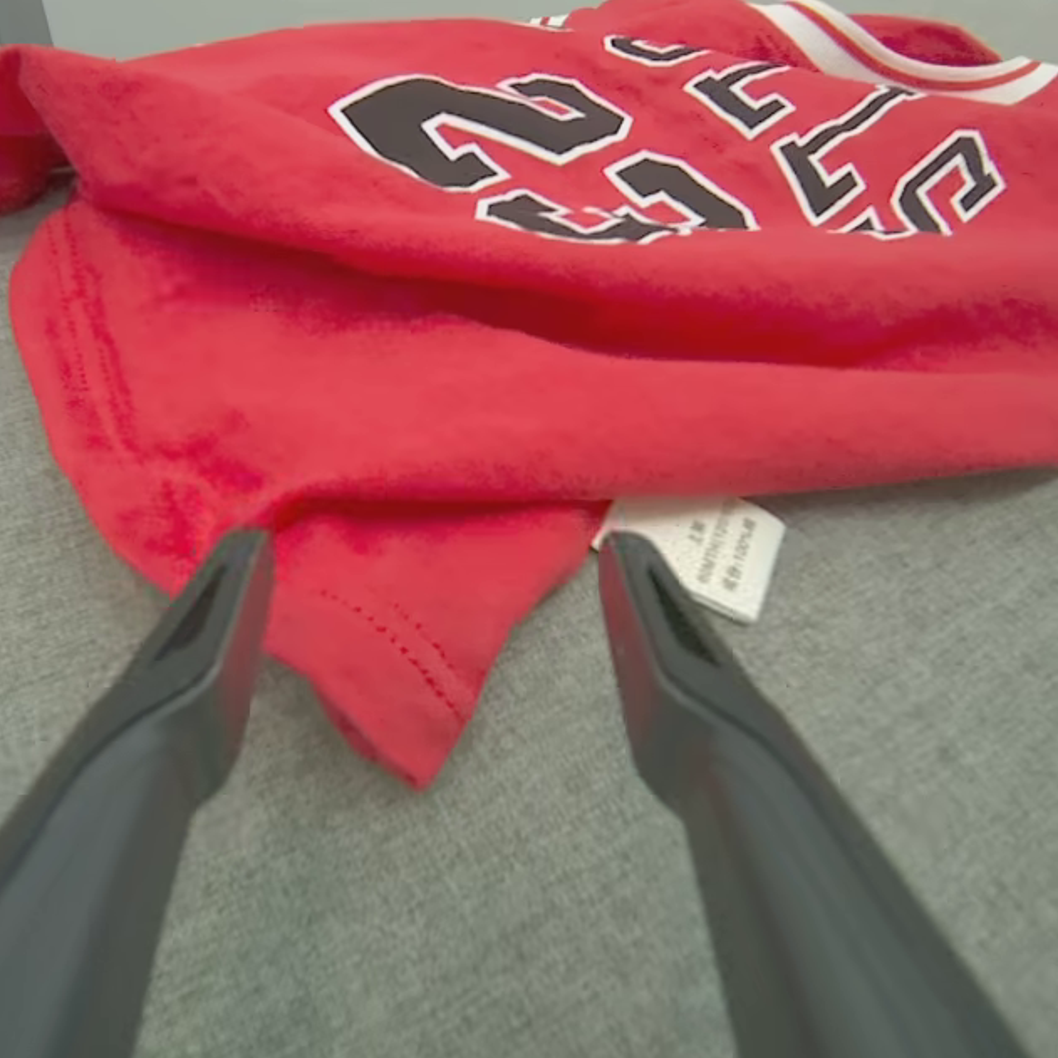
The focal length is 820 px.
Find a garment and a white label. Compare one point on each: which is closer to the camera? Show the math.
Garment: at (473, 277), depth ≈ 17.5 cm
White label: at (713, 534), depth ≈ 15.5 cm
Comparison: 15.5 < 17.5
Closer: white label
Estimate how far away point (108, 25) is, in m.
0.56
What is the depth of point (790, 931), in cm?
6.0
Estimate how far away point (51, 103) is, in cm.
18.0
